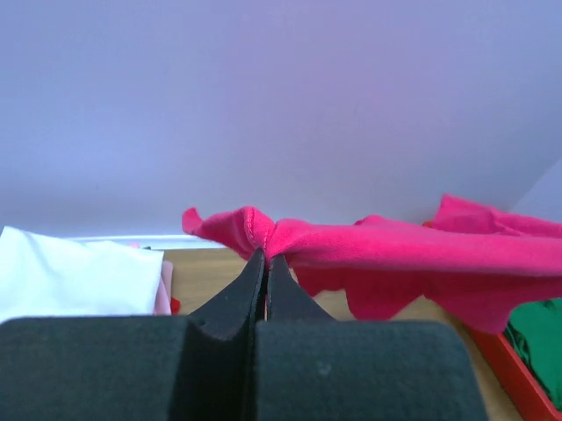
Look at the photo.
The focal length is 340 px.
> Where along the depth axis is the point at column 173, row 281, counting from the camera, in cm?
65.2
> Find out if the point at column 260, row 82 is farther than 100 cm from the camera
no
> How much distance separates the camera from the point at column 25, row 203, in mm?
612
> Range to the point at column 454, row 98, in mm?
605
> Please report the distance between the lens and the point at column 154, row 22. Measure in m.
0.442
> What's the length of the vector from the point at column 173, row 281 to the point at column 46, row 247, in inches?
8.5
